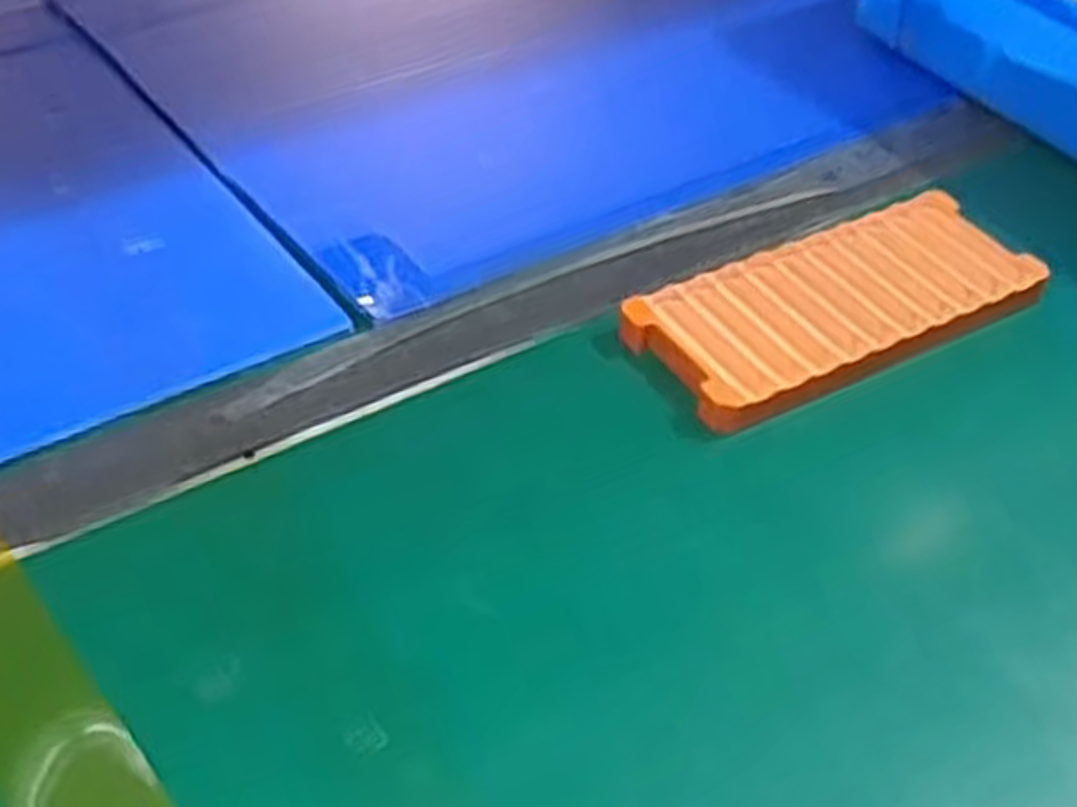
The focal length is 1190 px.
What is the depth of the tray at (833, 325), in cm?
50.6
